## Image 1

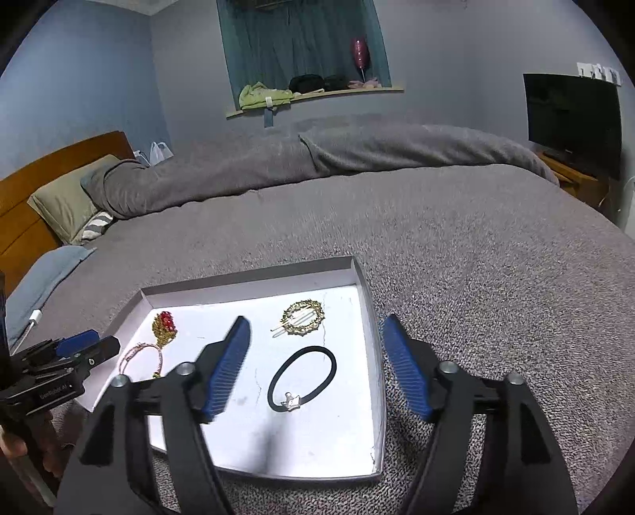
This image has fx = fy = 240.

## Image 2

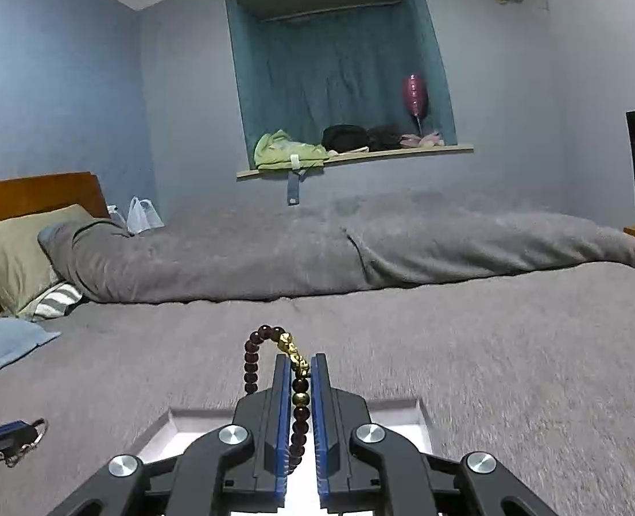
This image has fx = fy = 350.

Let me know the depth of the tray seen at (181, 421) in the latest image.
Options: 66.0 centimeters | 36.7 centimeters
36.7 centimeters

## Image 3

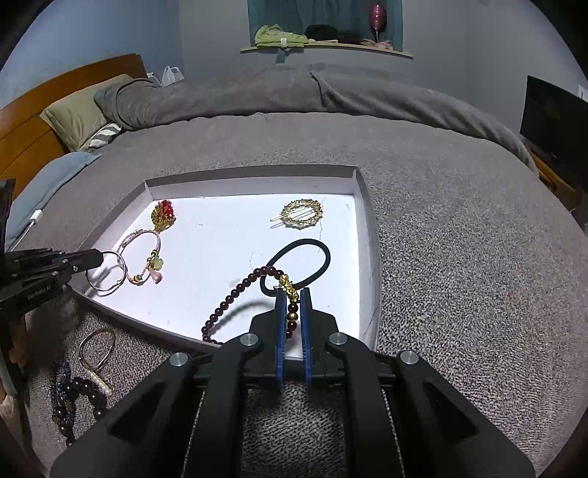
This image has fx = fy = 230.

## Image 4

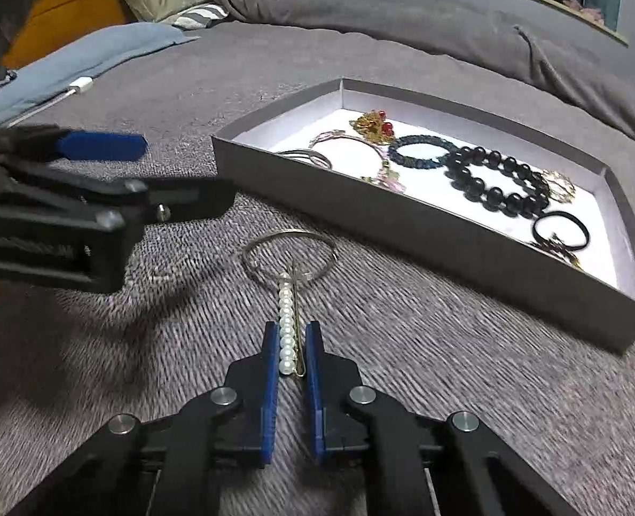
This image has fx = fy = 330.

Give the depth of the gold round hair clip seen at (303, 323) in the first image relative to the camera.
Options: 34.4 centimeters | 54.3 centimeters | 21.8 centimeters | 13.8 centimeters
21.8 centimeters

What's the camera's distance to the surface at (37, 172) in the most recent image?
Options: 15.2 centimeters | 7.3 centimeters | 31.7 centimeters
7.3 centimeters

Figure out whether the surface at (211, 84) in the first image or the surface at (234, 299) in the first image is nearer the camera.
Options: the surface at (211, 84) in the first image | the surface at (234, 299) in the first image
the surface at (234, 299) in the first image

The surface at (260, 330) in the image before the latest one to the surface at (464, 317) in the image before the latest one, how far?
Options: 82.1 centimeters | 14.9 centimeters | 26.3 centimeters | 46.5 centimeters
14.9 centimeters

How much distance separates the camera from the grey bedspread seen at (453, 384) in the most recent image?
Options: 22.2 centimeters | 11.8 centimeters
11.8 centimeters

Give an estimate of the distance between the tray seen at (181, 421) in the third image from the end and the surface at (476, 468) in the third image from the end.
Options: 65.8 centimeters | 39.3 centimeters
39.3 centimeters

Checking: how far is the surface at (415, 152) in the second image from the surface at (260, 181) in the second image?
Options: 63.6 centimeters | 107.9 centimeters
107.9 centimeters

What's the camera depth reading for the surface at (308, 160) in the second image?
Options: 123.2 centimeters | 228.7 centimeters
228.7 centimeters

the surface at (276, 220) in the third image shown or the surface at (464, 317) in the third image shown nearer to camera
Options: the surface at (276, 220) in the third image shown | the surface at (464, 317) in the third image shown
the surface at (464, 317) in the third image shown

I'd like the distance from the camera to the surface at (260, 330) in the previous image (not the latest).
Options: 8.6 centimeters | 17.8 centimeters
8.6 centimeters

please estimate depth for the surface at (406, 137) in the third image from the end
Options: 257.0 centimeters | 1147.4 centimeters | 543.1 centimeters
257.0 centimeters

